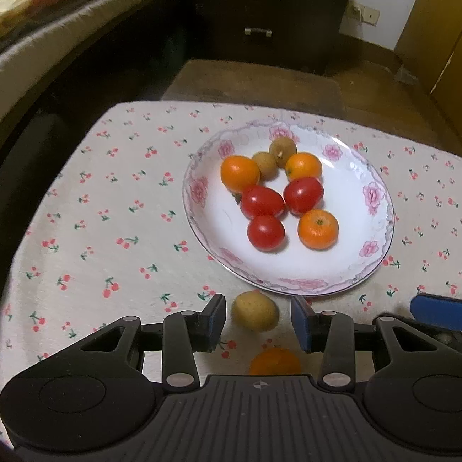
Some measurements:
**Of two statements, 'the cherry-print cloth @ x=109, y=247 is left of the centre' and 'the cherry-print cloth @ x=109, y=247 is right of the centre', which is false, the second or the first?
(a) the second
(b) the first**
(a)

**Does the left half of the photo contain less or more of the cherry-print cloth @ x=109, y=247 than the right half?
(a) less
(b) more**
(b)

